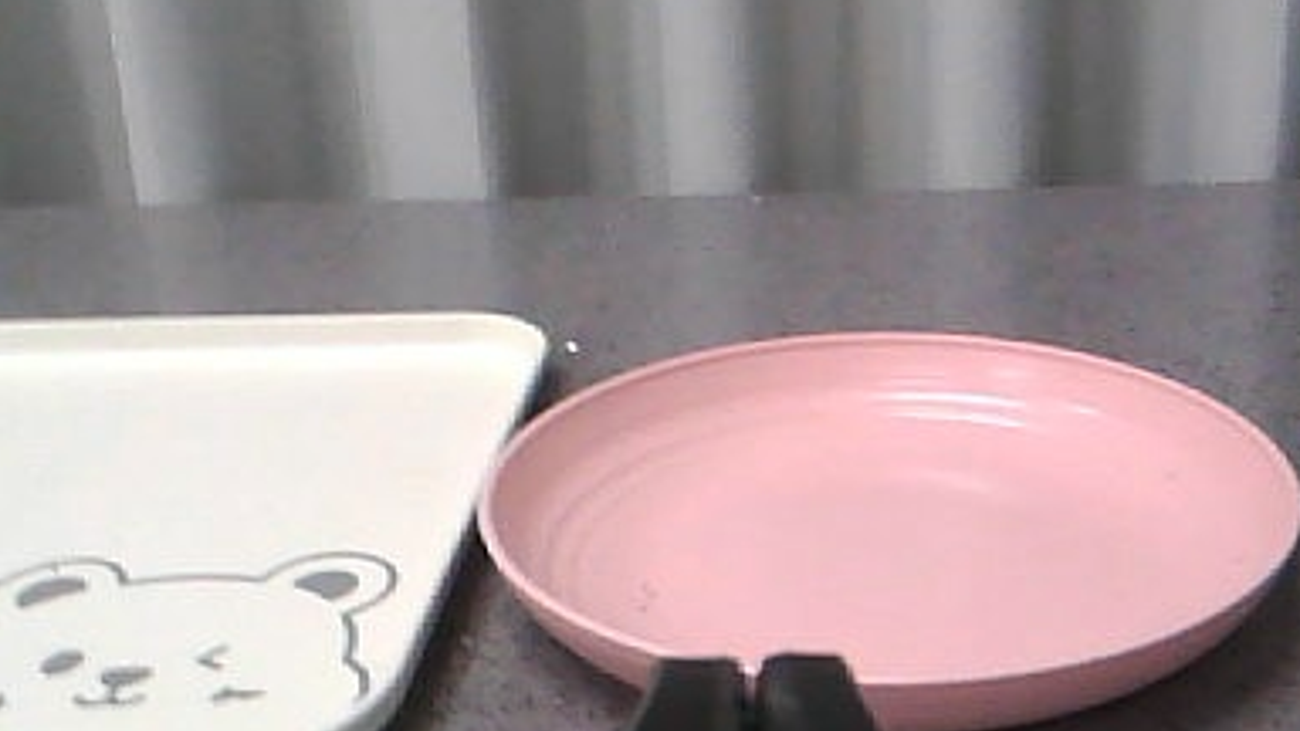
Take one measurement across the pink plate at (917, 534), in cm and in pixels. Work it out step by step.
Actual span ≈ 18.2 cm
Endpoints: (485, 534), (1294, 534)
Apparent span = 1294 - 485 = 809 px
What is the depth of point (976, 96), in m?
0.763
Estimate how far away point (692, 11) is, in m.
0.758
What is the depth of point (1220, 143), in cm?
77.6
